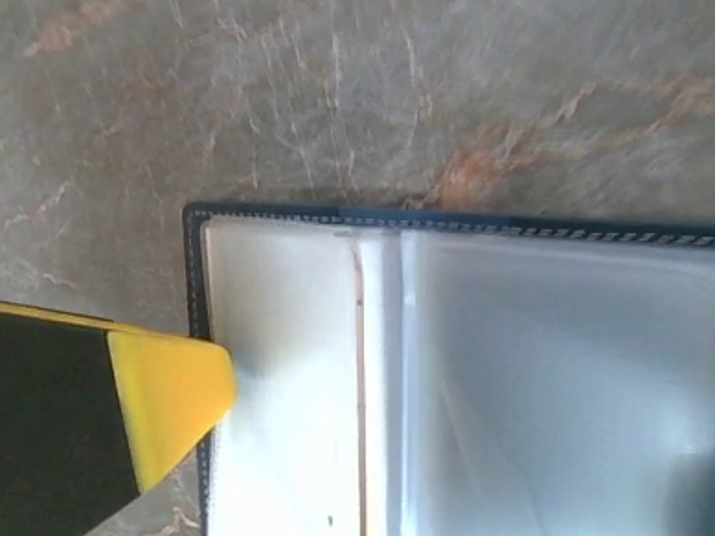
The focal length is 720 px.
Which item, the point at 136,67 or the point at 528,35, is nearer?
the point at 528,35

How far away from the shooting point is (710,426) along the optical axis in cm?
11.8

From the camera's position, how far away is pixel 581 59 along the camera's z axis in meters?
0.128

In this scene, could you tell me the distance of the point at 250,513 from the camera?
198mm

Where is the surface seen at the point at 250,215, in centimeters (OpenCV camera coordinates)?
(-2.8, -1.3, 18.9)

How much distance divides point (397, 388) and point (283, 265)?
0.042m

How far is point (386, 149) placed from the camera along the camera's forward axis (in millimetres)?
158

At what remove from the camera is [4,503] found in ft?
0.452

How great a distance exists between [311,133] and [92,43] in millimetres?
98

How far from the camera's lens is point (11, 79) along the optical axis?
26.5 cm

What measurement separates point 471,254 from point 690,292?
0.139 ft

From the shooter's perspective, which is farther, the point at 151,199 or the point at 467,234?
the point at 151,199

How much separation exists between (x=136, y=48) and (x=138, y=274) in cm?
6.7

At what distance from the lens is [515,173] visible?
0.453 feet

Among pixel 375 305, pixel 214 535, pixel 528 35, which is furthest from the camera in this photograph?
pixel 214 535

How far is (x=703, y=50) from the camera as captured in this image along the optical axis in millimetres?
115

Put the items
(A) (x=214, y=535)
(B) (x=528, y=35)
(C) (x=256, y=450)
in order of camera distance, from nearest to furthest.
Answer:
(B) (x=528, y=35)
(C) (x=256, y=450)
(A) (x=214, y=535)

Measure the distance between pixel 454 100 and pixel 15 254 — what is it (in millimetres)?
205

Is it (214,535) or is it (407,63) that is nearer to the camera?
(407,63)

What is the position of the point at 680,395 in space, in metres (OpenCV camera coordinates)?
(0.056, 0.022, 0.121)

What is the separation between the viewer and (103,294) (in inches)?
9.50

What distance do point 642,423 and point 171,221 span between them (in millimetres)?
142

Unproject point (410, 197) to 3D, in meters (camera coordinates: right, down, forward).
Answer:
(0.011, -0.015, 0.155)
